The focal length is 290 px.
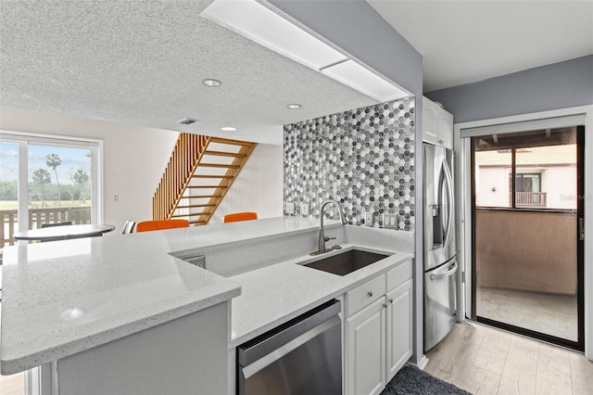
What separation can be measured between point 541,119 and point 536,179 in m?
0.56

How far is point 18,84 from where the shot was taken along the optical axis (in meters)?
1.72

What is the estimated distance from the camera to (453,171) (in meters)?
2.89

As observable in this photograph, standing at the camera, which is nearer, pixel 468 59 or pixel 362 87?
pixel 362 87

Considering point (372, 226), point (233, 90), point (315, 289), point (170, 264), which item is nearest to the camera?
point (170, 264)

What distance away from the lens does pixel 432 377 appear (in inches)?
81.2

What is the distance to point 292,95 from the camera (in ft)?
6.67

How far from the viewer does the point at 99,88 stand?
1828 mm

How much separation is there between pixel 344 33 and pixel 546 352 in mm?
3010

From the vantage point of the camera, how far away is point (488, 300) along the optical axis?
3045mm

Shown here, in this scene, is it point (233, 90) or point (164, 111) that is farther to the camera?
point (164, 111)

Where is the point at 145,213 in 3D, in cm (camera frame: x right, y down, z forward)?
(-316, 34, 597)

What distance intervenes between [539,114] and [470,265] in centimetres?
159

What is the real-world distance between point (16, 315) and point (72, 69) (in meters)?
1.37

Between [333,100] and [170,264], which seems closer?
[170,264]

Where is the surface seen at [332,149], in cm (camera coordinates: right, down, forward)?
(33, -44, 261)

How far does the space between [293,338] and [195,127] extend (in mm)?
2595

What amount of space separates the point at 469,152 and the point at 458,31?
1.43 m

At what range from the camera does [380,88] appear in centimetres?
206

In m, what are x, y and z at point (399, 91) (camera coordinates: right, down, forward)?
(0.74, -0.76, 2.06)

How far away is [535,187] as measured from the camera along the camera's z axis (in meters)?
2.74

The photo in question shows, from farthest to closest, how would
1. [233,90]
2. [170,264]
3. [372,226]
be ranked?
[372,226], [233,90], [170,264]

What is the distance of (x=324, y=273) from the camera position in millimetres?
1655
